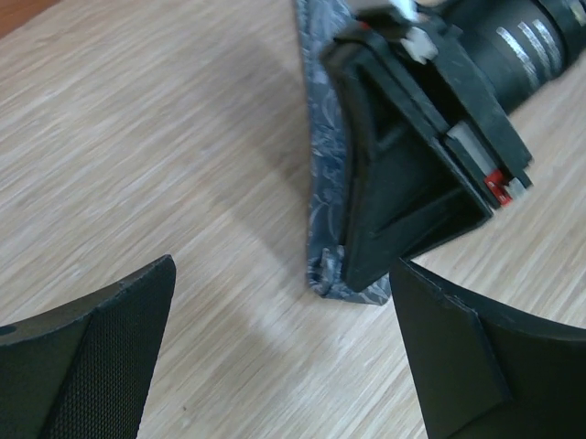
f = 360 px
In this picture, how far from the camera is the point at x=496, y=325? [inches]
3.1 in
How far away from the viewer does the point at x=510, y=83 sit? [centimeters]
13.8 cm
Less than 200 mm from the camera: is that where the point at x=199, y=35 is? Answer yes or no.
No
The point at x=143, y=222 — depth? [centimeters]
22.6 cm
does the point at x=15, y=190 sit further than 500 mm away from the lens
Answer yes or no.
No
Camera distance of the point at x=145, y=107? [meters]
0.244 m
